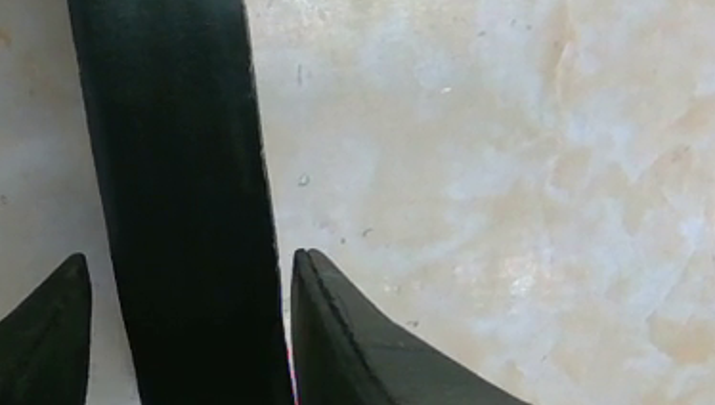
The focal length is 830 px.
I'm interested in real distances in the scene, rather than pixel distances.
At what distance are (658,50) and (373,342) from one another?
156mm

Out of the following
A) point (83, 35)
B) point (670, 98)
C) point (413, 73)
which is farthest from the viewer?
point (670, 98)

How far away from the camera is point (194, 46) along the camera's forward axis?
11.7 cm

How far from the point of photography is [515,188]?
0.762 ft

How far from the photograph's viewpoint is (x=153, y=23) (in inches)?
4.51

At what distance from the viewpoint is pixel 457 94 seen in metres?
0.220

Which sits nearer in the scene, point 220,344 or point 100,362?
point 220,344

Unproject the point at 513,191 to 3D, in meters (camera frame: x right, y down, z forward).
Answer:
(0.040, -0.003, 0.232)

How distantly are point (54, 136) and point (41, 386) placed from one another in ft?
0.392

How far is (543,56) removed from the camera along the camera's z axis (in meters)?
0.223

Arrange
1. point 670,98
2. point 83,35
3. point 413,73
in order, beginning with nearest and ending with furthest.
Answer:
1. point 83,35
2. point 413,73
3. point 670,98

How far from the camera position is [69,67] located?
191 millimetres

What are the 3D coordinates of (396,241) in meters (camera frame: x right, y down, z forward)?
(0.009, 0.010, 0.228)

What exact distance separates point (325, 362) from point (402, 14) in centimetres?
12.2

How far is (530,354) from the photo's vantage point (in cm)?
24.9

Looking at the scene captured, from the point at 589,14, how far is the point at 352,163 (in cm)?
7.1

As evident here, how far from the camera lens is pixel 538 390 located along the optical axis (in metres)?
0.254

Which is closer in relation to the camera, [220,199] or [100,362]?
[220,199]

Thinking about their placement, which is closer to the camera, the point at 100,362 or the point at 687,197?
the point at 100,362

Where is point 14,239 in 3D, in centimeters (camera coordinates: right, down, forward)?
(-8.7, 1.0, 20.0)

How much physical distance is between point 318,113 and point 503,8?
0.175 ft

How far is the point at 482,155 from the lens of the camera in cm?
22.7
